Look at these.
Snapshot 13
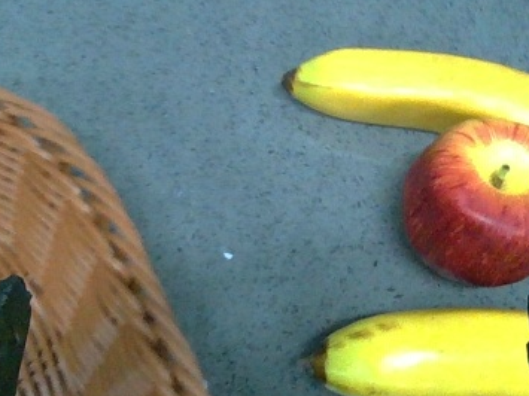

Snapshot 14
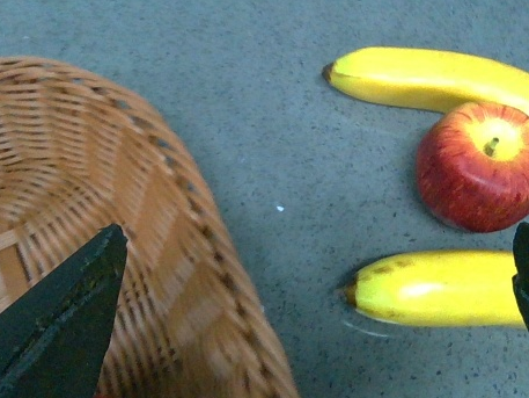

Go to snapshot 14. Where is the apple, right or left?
right
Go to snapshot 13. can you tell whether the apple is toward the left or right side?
right
